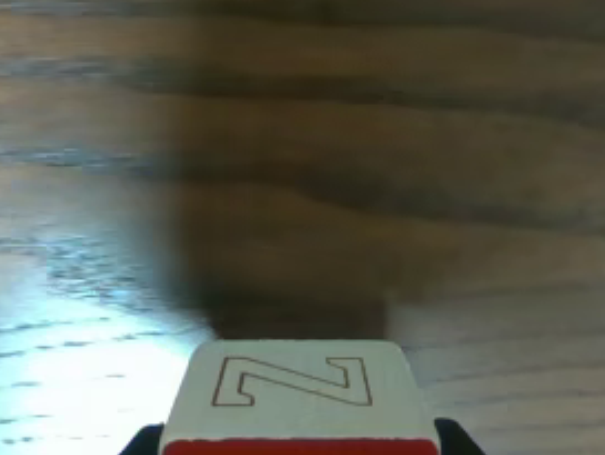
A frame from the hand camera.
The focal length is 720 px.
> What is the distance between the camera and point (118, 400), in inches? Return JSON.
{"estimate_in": 4.8}
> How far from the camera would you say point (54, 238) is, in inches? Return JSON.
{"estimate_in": 4.5}
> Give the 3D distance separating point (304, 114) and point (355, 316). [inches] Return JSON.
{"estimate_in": 1.4}
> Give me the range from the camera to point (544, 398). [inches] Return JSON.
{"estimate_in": 4.9}
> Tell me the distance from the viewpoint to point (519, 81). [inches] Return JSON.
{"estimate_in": 4.4}
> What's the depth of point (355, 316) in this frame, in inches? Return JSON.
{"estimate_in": 4.7}
